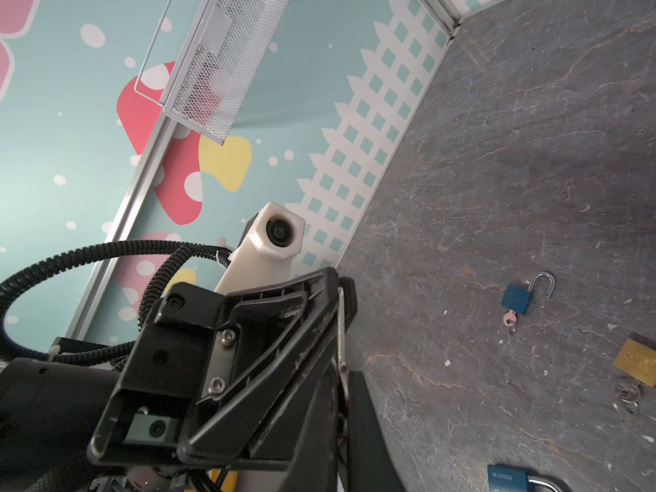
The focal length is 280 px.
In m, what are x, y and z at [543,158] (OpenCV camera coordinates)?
(0.269, -0.103, 0.324)

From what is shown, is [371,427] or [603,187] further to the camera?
[603,187]

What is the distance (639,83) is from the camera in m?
0.26

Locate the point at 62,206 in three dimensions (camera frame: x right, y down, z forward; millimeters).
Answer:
(-469, -66, 513)

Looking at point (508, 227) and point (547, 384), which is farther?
point (508, 227)

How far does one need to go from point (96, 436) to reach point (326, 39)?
0.66 m

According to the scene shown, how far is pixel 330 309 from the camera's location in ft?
0.32

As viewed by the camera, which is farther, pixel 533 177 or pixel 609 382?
pixel 533 177

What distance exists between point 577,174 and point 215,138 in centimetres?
47.7

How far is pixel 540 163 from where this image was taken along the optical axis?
32.5 cm

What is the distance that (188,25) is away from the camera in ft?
1.58

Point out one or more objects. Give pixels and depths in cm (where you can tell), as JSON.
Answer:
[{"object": "brass padlock", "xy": [641, 362], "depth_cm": 20.2}, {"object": "counter", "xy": [553, 170], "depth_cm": 30.9}, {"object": "blue metal padlock", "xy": [506, 479]}]

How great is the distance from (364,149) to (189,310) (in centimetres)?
60.7

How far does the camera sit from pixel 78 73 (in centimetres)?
46.3

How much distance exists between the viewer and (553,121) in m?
0.33

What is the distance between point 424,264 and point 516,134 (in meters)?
0.22

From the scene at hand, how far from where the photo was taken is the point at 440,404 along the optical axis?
334 mm

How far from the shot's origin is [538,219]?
307 millimetres
